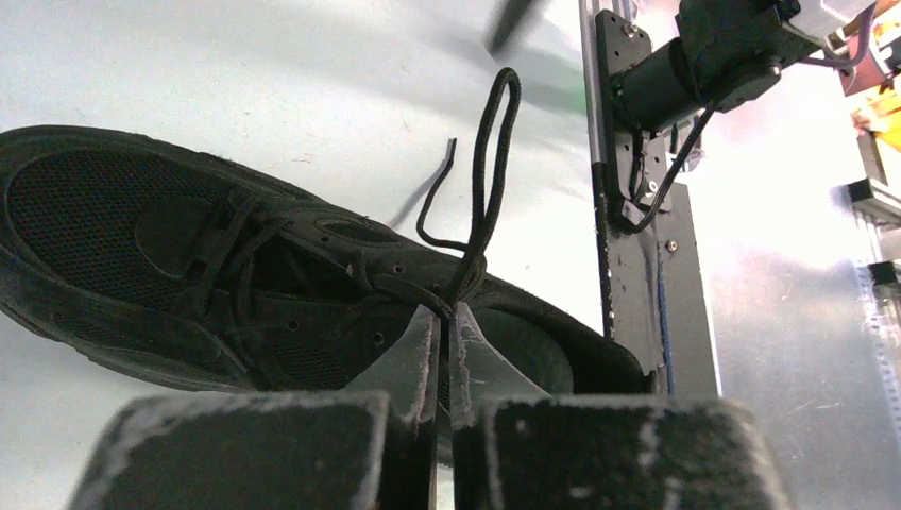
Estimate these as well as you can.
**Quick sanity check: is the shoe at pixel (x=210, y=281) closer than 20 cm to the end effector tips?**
yes

